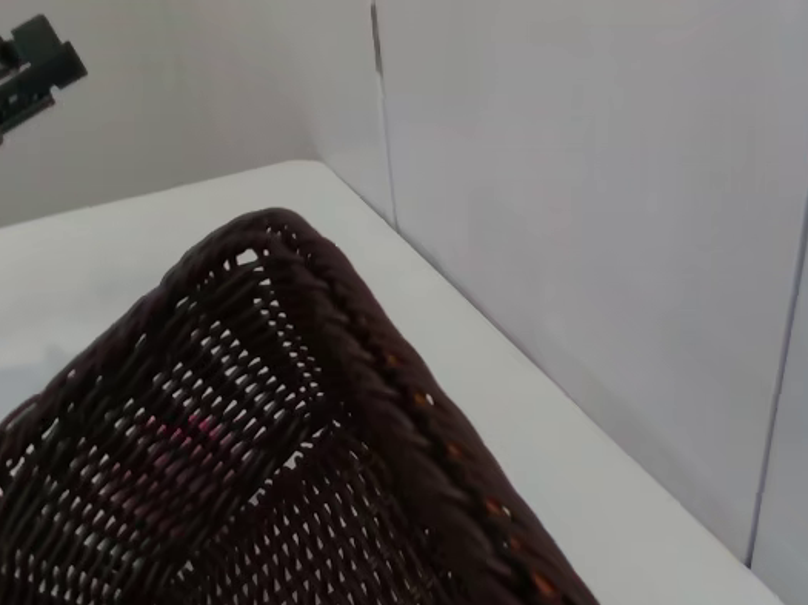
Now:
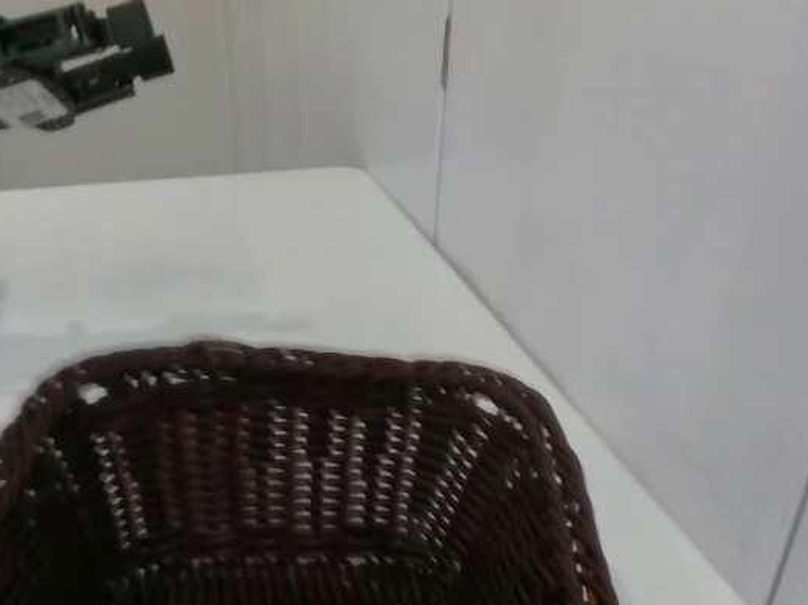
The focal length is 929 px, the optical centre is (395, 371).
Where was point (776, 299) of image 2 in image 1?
[716, 252]
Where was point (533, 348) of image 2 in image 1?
[500, 322]
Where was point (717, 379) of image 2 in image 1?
[673, 336]
